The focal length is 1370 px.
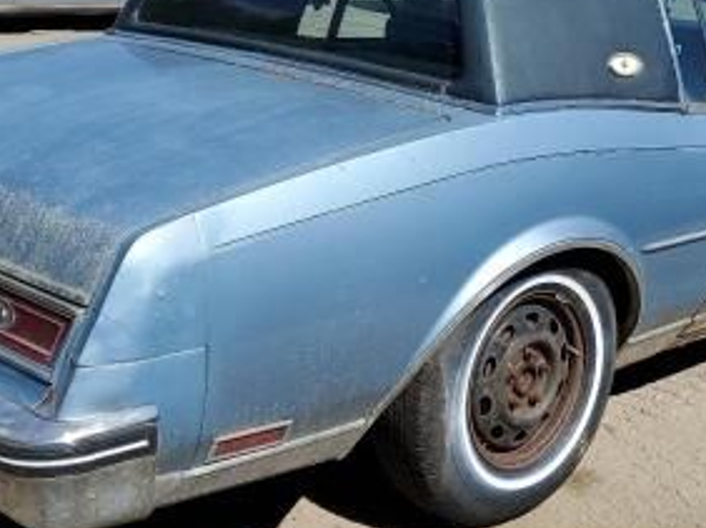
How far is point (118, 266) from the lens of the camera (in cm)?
272

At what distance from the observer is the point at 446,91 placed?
3.46 m

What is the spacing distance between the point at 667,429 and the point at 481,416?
1006 mm

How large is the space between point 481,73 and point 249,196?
2.83 feet

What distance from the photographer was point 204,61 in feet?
13.0

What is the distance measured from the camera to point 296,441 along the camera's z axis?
305cm

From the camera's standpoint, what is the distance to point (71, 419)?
2.72 m

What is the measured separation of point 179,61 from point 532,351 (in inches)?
52.6

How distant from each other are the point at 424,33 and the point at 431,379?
0.96 m

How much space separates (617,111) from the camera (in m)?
3.63

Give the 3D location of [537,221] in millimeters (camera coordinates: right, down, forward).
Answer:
(450, -104, 3324)

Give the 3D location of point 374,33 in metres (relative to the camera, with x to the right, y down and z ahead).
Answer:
(0.06, -0.64, 3.79)

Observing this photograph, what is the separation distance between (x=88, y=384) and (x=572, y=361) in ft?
4.81

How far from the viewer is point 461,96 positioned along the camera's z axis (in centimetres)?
342

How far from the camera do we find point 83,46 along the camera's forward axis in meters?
4.26

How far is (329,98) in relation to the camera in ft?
11.4

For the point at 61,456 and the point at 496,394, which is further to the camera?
the point at 496,394

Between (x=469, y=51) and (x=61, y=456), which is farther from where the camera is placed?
(x=469, y=51)

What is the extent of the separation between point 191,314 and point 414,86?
3.51ft

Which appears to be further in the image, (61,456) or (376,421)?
(376,421)

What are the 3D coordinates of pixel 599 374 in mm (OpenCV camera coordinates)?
(676, 301, 3741)
